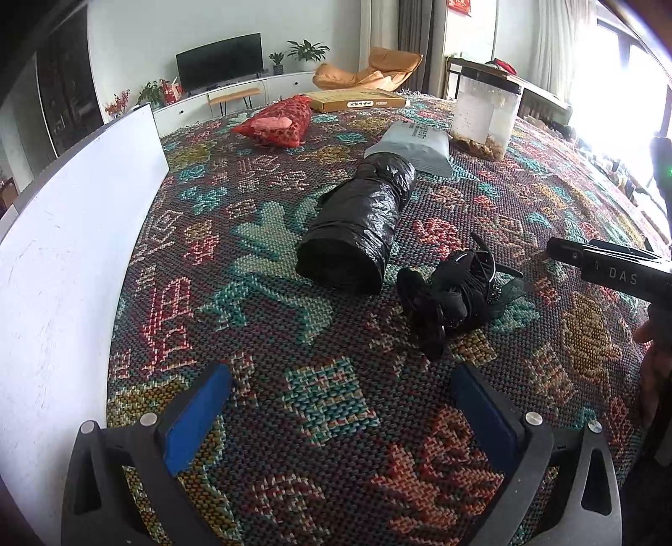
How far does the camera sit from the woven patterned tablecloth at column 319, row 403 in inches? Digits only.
4.0
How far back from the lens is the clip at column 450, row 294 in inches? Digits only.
4.1
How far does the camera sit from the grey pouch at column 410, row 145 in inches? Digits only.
8.6
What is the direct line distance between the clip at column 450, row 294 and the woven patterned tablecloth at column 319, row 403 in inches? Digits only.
2.8
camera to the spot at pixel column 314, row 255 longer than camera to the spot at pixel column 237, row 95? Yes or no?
No.
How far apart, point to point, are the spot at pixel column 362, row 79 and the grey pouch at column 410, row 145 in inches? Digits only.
70.9
